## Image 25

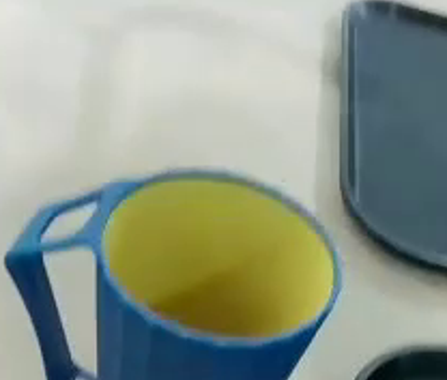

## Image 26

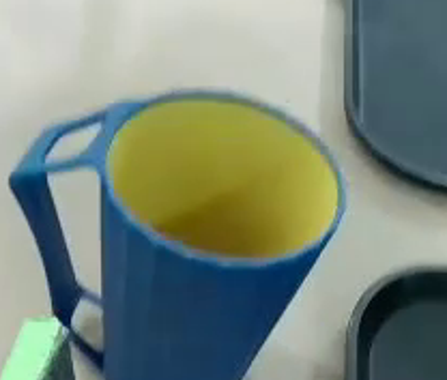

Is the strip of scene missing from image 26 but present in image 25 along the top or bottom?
top
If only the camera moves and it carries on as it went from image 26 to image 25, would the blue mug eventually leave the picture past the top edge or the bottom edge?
the bottom edge
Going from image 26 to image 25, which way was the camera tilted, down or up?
up
